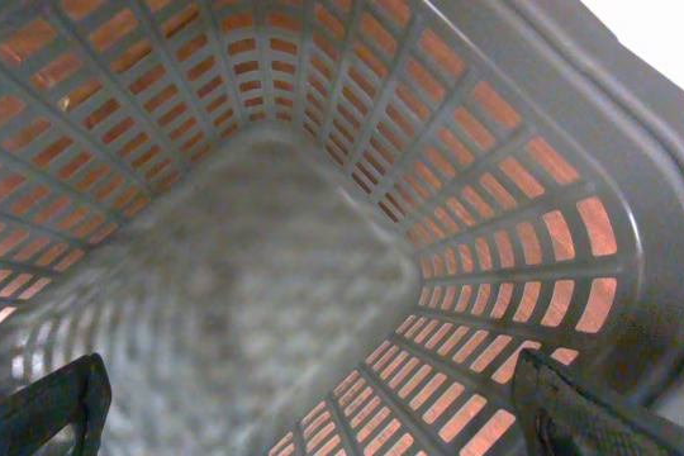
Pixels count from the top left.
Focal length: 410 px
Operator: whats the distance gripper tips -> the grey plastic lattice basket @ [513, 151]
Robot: 0.15 m
